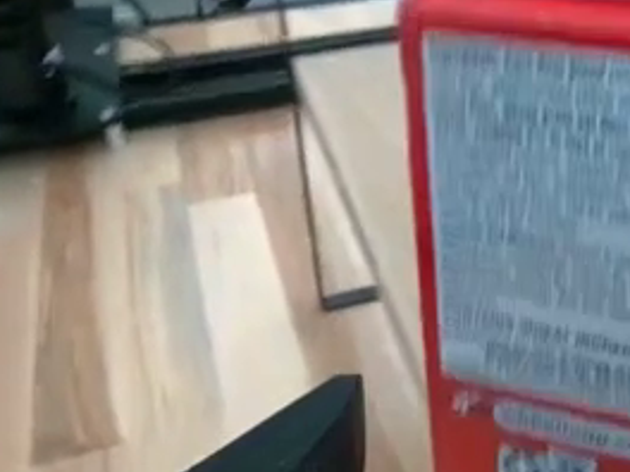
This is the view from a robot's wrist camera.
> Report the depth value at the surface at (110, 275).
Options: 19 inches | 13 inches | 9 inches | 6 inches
19 inches
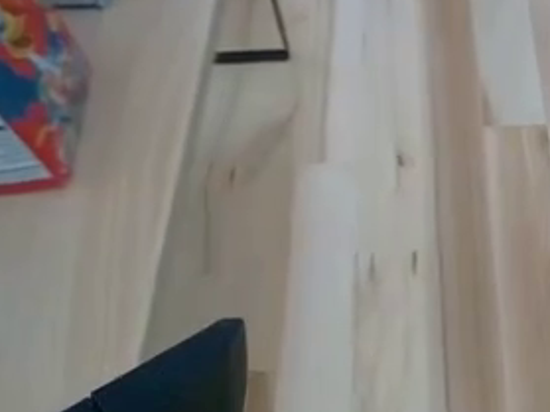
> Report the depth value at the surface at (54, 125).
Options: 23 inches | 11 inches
11 inches
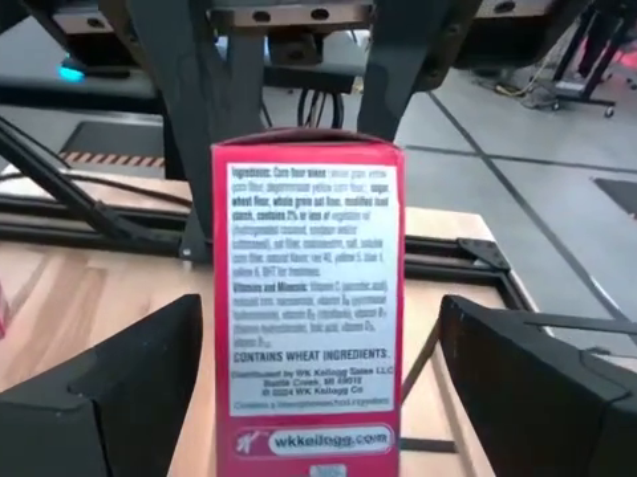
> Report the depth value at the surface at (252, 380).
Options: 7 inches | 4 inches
4 inches
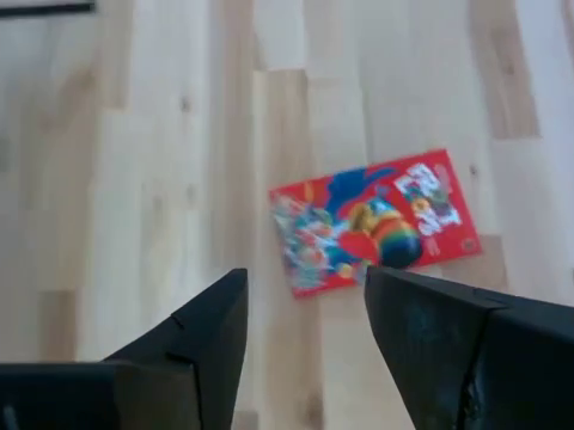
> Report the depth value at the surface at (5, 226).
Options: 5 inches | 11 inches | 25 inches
11 inches
